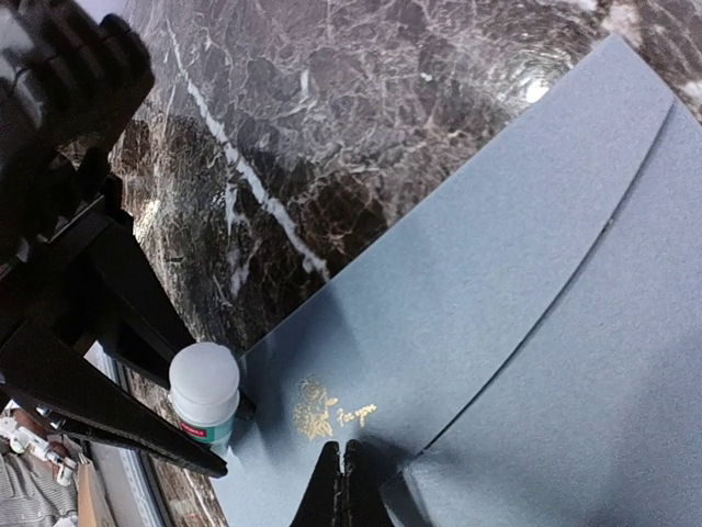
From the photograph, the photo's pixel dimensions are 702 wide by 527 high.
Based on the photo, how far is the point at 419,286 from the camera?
3.25 inches

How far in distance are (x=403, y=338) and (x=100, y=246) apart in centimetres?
9.4

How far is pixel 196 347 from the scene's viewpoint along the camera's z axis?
0.09m

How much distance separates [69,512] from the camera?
0.62m

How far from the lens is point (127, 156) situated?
255 millimetres

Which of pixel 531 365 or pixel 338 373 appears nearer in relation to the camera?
pixel 531 365

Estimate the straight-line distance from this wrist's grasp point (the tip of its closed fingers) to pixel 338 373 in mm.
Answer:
23

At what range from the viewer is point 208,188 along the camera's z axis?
0.15 m

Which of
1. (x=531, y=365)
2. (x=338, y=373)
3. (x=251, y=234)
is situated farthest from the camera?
(x=251, y=234)

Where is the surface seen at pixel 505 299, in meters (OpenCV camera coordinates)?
(0.032, 0.007, 0.069)

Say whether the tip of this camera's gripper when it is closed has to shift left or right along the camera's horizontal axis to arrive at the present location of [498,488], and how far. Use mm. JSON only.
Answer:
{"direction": "right", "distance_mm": 34}

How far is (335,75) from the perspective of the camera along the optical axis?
10.2 centimetres

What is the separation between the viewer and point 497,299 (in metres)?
0.07

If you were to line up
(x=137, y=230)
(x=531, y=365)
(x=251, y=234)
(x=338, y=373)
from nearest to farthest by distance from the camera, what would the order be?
(x=531, y=365)
(x=338, y=373)
(x=251, y=234)
(x=137, y=230)

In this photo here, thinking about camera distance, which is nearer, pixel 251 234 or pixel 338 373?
pixel 338 373

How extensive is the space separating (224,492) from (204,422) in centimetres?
9.5

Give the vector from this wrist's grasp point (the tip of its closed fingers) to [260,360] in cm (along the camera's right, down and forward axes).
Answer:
(-2.8, -1.9, 3.1)

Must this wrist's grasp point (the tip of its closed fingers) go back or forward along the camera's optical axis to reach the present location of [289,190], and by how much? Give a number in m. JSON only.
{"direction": "forward", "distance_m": 0.022}

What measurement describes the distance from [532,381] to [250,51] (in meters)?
0.15

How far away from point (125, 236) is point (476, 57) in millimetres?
114

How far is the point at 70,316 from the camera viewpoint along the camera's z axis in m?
0.11

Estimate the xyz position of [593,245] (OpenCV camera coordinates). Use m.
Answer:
(0.045, -0.003, 0.056)

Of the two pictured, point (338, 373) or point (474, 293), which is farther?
point (338, 373)

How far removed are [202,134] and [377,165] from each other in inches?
4.19

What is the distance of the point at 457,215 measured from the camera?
76 millimetres

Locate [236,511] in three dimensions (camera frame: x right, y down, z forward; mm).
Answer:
(-48, 114, 144)

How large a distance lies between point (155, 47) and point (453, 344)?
0.958ft
